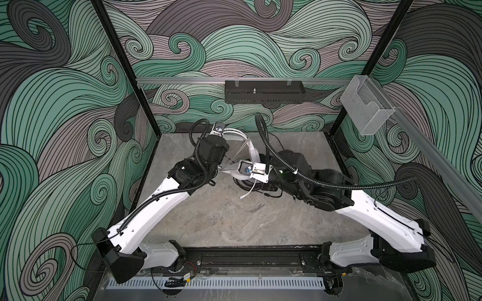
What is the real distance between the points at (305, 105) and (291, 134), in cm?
21.7
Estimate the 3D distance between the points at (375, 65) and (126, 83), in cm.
125.8
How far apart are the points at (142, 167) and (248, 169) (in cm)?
85.2
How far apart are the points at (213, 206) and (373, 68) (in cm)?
105.9
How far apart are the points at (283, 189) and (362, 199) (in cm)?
16.5
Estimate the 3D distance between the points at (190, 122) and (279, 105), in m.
0.60
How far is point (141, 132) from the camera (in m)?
1.09
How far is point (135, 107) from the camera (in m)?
1.01
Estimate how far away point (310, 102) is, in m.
1.12
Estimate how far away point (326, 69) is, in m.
0.96
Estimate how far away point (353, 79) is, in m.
0.93
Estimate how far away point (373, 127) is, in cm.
79.3
